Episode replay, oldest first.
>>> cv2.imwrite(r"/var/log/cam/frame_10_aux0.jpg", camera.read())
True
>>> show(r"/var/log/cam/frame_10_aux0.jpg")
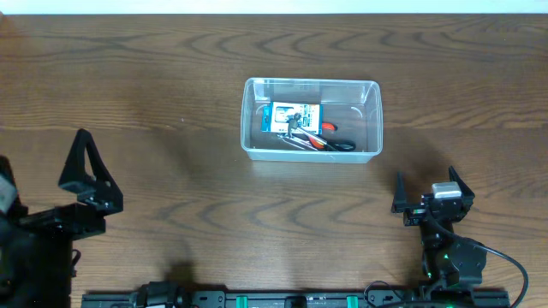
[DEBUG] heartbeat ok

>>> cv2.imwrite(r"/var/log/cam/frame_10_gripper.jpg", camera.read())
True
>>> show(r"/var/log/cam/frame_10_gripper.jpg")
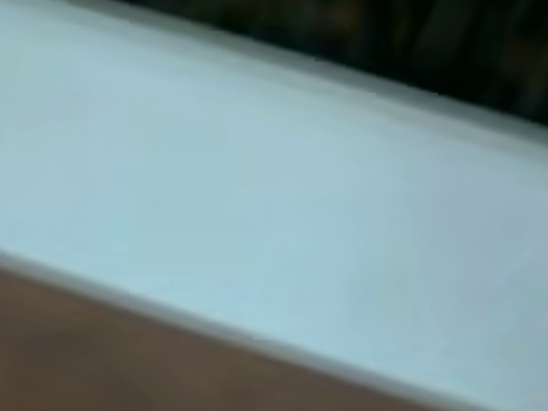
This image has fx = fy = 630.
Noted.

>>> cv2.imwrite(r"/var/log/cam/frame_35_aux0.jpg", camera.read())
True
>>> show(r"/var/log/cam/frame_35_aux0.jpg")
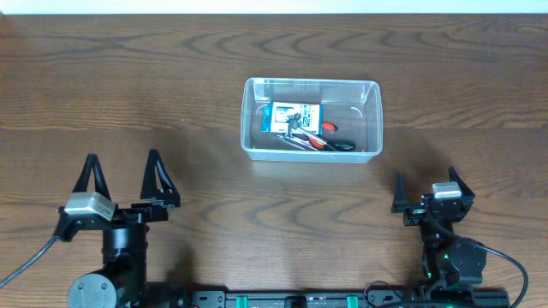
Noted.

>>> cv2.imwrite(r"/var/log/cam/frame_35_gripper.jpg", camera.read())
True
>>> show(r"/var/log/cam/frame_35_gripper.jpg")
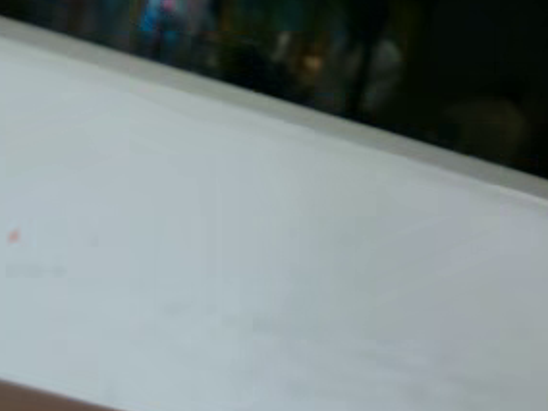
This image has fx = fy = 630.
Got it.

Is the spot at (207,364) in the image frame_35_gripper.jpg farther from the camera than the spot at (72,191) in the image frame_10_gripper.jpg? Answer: No
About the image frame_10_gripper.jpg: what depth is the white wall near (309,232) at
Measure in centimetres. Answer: 76.6
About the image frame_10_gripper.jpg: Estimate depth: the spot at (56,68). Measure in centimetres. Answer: 73.0
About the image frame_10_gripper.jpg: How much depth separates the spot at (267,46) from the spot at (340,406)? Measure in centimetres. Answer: 11.7
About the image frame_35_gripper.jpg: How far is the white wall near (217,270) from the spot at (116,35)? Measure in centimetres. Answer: 26.7
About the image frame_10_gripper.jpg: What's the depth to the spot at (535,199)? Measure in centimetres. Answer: 69.9
